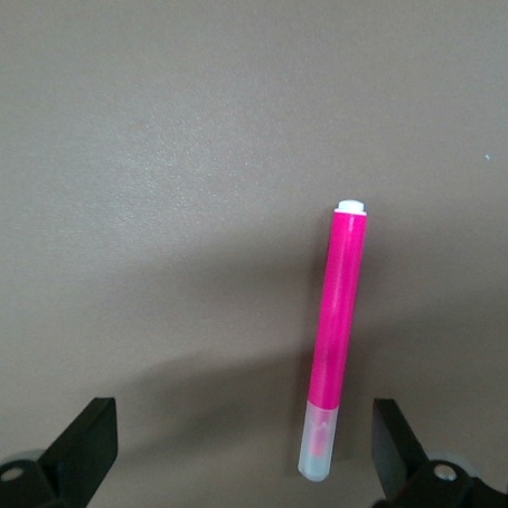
What does the pink marker measure lengthwise, in cm?

Roughly 13.1 cm

Say the depth of the pink marker. I need it in cm.

Roughly 18.8 cm

I'm curious how wide the pink marker is. I need it in cm.

Roughly 1.4 cm

